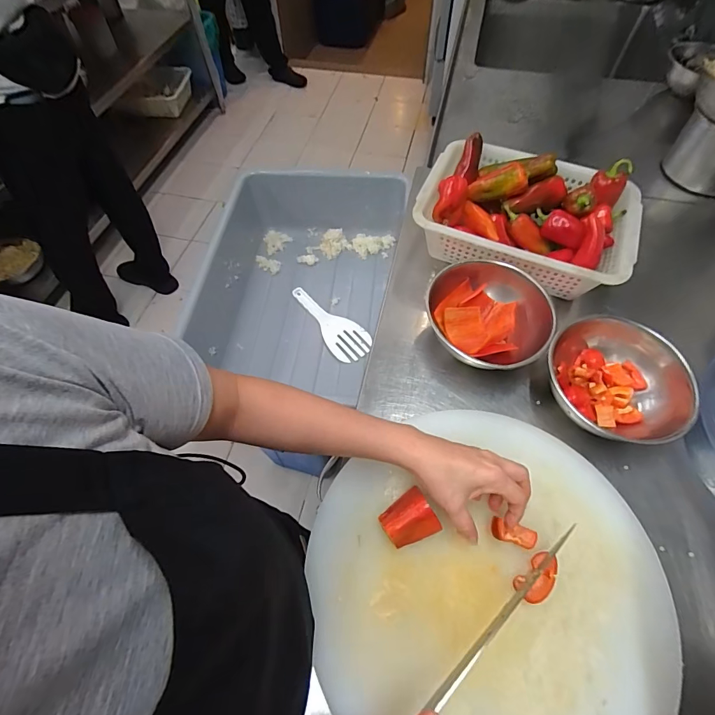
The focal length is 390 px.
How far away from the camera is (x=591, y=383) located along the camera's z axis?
526 mm

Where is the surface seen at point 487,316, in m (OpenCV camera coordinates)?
(0.194, -0.062, 0.586)

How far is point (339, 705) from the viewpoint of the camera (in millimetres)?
351

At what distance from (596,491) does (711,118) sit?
0.700 metres

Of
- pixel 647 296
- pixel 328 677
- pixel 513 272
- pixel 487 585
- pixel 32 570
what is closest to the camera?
pixel 32 570

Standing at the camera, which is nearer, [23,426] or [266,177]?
[23,426]

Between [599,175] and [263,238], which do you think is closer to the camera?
[599,175]

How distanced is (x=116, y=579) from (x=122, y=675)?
0.129ft

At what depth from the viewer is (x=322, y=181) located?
93.3 cm

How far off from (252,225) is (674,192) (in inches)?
37.18

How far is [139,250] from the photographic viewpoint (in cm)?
159.5

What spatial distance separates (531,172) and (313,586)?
671 millimetres

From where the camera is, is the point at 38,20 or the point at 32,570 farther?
the point at 38,20

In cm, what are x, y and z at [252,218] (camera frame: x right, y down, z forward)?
(-26.7, -35.1, 99.1)

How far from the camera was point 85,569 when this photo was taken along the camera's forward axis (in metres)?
0.174

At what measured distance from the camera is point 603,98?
1029mm

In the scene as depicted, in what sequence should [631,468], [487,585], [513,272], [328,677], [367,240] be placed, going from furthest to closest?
[367,240]
[513,272]
[631,468]
[487,585]
[328,677]

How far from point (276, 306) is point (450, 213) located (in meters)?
0.475

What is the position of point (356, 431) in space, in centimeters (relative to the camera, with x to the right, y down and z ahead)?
(-0.1, 7.4, 39.5)

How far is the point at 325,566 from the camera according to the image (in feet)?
1.350

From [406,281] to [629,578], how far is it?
481mm

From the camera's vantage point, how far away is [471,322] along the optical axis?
0.576 meters

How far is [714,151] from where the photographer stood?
0.736 metres
